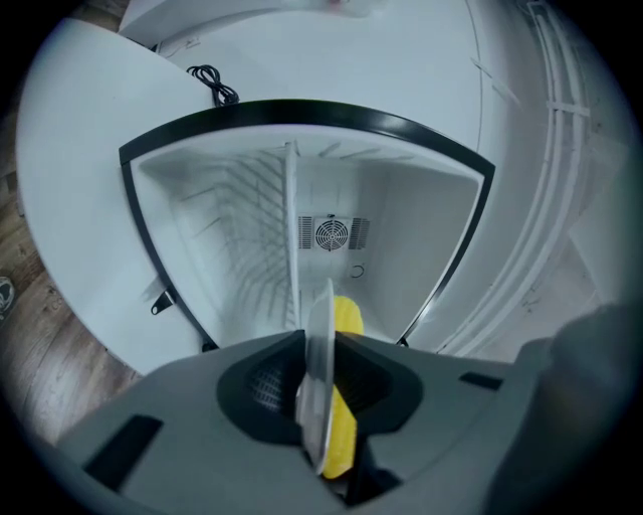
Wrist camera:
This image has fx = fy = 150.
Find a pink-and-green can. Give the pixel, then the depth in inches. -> no pink-and-green can in view
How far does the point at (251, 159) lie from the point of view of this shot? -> 10.4 inches
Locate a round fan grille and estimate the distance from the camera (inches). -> (333, 234), 14.7 inches
